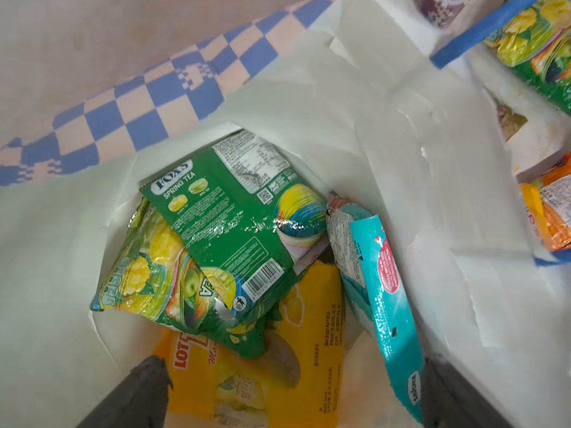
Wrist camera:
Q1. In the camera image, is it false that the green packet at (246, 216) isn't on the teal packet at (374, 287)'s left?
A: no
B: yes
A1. B

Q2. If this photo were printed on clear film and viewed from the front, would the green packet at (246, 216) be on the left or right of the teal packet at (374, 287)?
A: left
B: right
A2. A

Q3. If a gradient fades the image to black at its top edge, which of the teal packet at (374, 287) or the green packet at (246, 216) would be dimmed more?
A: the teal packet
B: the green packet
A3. B

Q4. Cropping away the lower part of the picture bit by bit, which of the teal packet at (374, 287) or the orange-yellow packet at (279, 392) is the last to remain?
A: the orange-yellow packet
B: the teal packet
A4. B

